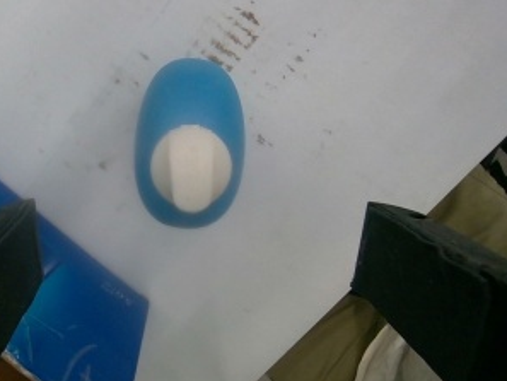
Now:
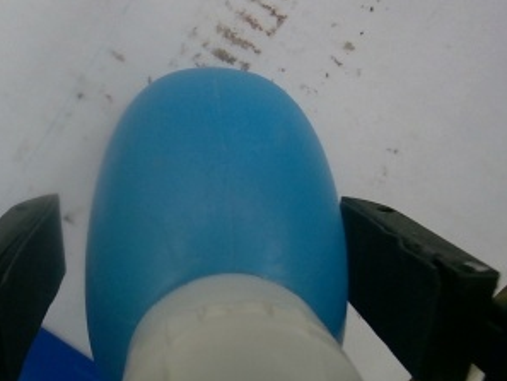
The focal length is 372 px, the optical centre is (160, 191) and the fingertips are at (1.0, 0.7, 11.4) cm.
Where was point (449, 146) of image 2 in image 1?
[366, 130]
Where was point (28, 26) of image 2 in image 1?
[86, 32]
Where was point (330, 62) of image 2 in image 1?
[286, 68]
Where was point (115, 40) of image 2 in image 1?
[143, 45]
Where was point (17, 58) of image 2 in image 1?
[77, 53]
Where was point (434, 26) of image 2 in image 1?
[356, 49]
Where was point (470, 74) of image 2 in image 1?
[380, 82]
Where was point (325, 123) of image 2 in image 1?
[281, 110]
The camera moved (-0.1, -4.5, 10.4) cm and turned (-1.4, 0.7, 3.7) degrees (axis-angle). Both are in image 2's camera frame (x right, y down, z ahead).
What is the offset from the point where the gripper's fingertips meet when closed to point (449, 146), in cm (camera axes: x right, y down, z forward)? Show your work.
In image 1: (366, 130)
Lens distortion: small
Corrected for the turn = (366, 130) rotated by (1.4, -0.7, -3.7) degrees = (356, 108)
Shift in x = 356 - 449 = -93 px
Pixels from centre = 356 - 160 = 196 px
Depth = (focal length × move right - pixels from centre × move ahead) / shift = (372 × (-0.1) - 196 × 10.4) / (-93) = (-37.2 - 2038.4) / (-93) = -2075.6 / (-93) = 22.3 cm
Right of the camera ≈ 17.5 cm
Down from the camera ≈ -2.8 cm
From the fingertips = (right, down, depth) - fingertips = (17.5, -2.8, 22.3) - (1.0, 0.7, 11.4) = (16.5, -3.5, 10.9) cm
Between the fingers? no
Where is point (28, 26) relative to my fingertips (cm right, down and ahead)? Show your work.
In image 1: (86, 32)
Lens distortion: small
Corrected for the turn = (86, 32) rotated by (1.4, -0.7, -3.7) degrees = (70, 26)
Shift in x = 70 - 28 = 42 px
Pixels from centre = 70 - 160 = -90 px
Depth = (focal length × move right - pixels from centre × move ahead) / shift = (372 × (-0.1) - (-90) × 10.4) / 42 = (-37.2 - (-936)) / 42 = 898.8 / 42 = 21.4 cm
Right of the camera ≈ -7.7 cm
Down from the camera ≈ -9.6 cm
From the fingertips = (right, down, depth) - fingertips = (-7.7, -9.6, 21.4) - (1.0, 0.7, 11.4) = (-8.7, -10.3, 10.0) cm
Between the fingers? no
